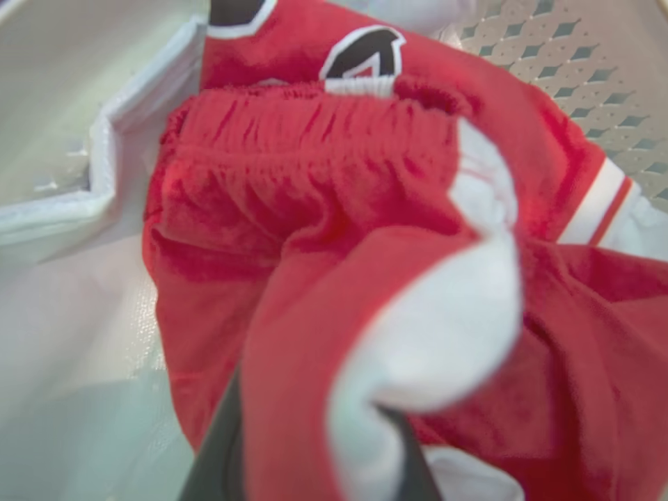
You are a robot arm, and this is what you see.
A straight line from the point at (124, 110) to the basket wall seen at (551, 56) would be 177 mm long.
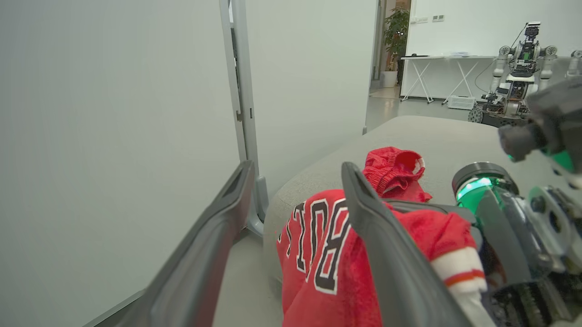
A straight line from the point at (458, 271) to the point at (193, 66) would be 644 mm long.
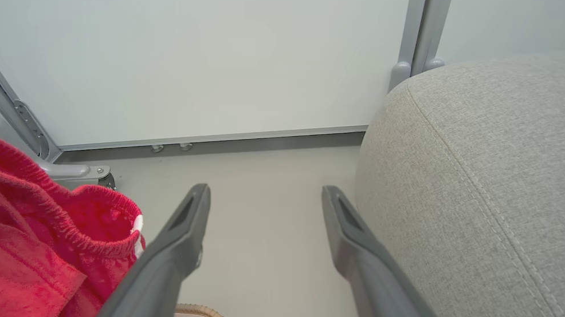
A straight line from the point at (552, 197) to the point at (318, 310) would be 378 mm long.
